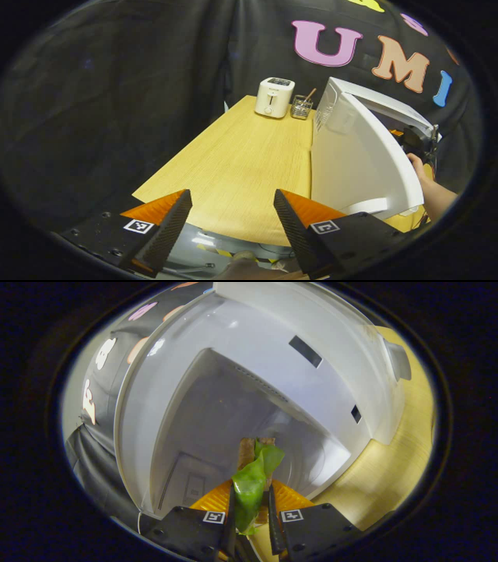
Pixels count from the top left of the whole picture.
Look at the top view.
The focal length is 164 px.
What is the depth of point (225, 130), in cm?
52.9
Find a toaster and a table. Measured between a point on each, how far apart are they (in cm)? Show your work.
Toaster: at (274, 96), depth ≈ 56.2 cm
Table: at (240, 172), depth ≈ 38.7 cm
Gap in the image plane ≈ 28.5 cm
Depth gap = 56.2 − 38.7 = 17.5 cm
Straight-line distance = √(gap in the image plane² + depth gap²) = √(28.5² + 17.5²) = 33.4 cm
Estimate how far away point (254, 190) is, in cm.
34.4
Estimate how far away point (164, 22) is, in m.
0.347
